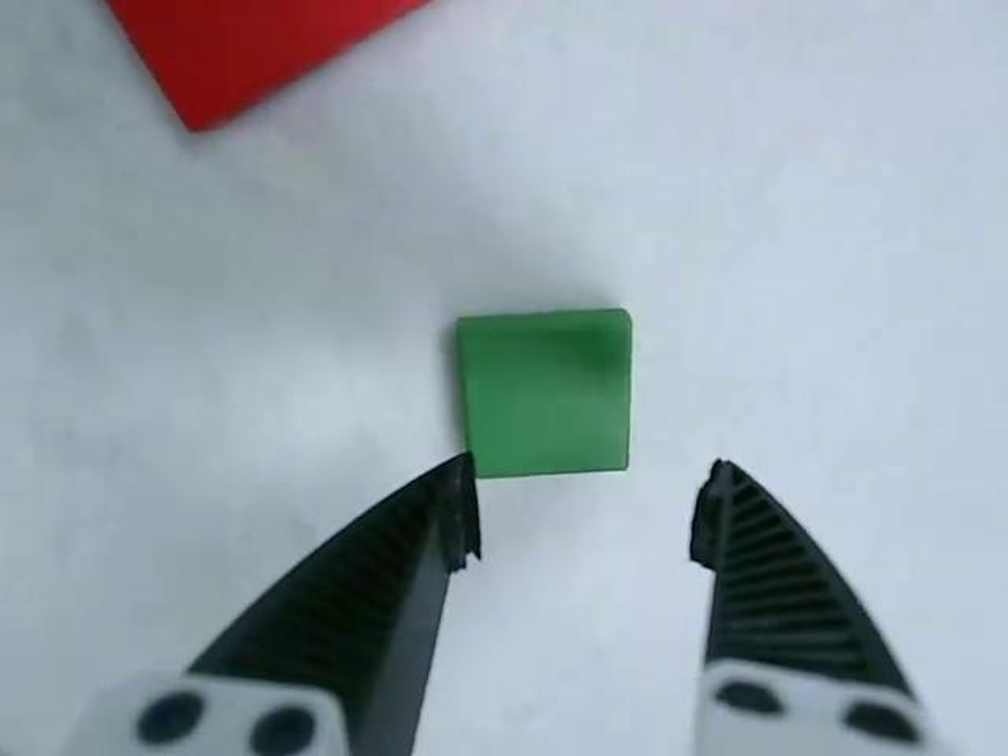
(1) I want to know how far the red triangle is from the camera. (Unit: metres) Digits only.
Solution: 0.123
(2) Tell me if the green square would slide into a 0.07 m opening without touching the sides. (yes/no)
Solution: yes
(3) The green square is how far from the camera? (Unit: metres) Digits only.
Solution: 0.149
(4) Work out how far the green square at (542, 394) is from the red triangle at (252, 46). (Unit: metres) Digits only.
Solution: 0.083
